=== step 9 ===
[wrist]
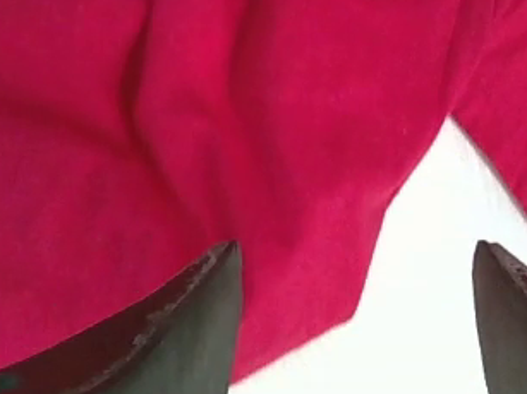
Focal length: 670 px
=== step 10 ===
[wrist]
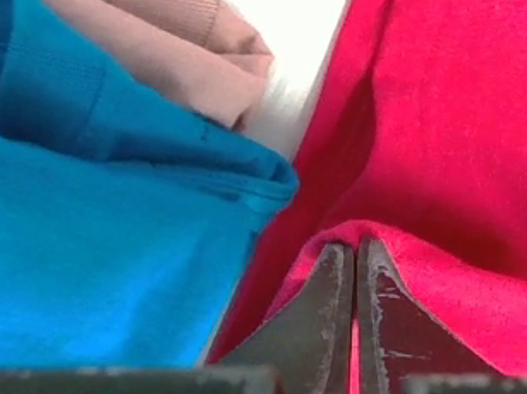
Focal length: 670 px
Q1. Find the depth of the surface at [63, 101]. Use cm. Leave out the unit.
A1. 14.1

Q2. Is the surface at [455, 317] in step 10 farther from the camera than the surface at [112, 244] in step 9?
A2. Nope.

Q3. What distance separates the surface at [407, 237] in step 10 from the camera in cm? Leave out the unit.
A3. 17.3

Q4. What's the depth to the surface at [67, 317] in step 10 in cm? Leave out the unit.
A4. 15.2

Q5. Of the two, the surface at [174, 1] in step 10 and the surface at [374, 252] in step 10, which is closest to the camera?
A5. surface at [374, 252] in step 10

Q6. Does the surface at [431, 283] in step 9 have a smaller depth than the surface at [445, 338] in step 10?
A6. Nope.

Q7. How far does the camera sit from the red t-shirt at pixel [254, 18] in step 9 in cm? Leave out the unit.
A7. 22.5

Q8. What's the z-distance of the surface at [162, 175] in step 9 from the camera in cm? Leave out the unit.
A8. 23.3

